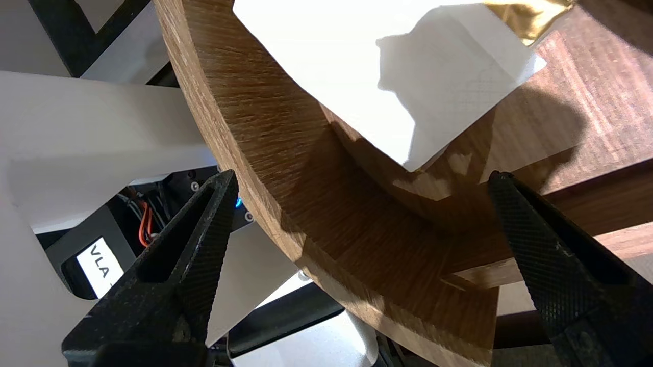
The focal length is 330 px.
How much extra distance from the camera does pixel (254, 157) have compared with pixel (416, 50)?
~43 mm
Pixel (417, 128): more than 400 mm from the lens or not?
No
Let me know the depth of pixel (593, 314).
~67 mm
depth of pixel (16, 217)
~119 mm
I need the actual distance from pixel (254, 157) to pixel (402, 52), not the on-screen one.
~96 mm
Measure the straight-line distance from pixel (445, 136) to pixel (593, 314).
~94 mm
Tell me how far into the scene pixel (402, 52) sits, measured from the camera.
~147 mm
